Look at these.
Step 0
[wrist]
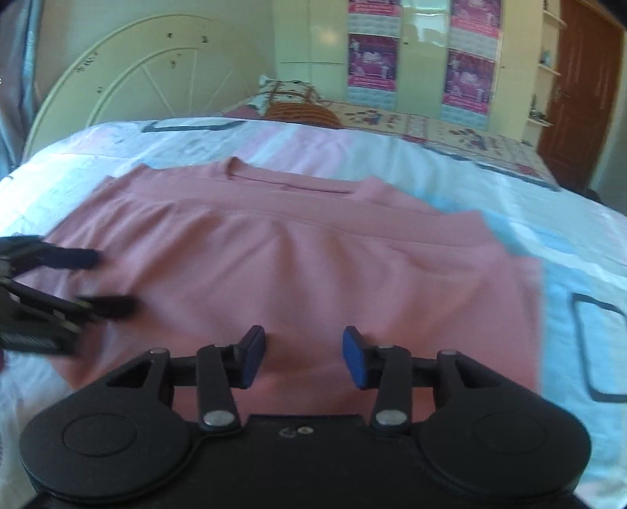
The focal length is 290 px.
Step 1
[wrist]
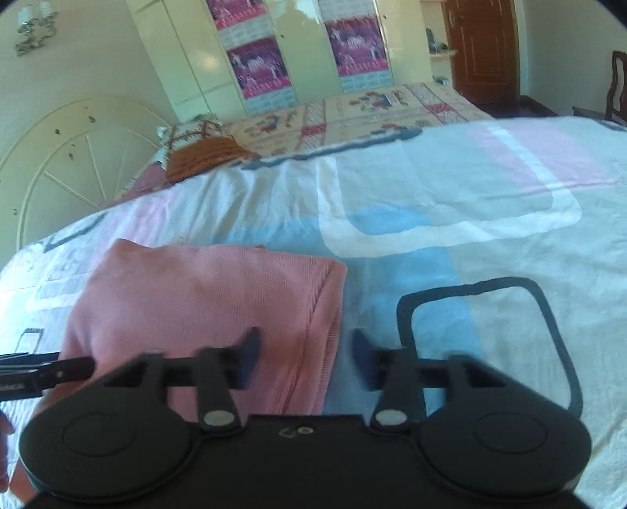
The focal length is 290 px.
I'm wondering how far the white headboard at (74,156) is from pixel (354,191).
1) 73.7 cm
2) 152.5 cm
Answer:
2)
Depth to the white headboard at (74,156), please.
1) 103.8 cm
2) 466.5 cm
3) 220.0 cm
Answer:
1)
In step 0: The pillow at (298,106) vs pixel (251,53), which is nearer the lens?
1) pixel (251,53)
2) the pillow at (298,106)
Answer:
2)
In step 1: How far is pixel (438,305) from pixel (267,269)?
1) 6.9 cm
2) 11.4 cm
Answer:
2)
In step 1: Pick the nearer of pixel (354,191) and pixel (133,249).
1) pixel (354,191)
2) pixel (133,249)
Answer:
2)
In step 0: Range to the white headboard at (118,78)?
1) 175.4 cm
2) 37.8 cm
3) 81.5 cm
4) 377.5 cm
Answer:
3)
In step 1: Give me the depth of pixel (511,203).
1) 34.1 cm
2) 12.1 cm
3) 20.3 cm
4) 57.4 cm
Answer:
3)
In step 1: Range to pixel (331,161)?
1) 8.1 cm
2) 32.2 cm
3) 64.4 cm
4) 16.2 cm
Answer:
2)
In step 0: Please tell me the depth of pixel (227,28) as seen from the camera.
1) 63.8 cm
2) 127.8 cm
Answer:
2)
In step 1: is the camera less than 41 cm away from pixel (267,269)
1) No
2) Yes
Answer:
2)
